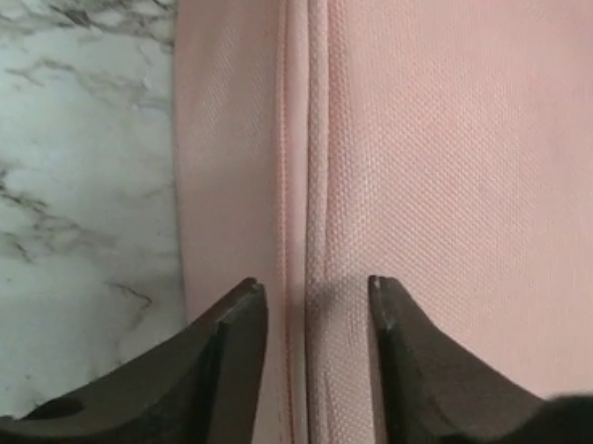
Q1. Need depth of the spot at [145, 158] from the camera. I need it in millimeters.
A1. 223 mm

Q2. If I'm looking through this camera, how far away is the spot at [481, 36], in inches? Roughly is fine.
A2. 6 in

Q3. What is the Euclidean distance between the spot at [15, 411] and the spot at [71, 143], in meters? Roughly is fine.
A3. 0.09 m

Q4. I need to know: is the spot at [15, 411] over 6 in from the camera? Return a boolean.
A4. true

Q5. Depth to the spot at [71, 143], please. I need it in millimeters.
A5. 210 mm

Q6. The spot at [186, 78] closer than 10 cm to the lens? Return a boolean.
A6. false

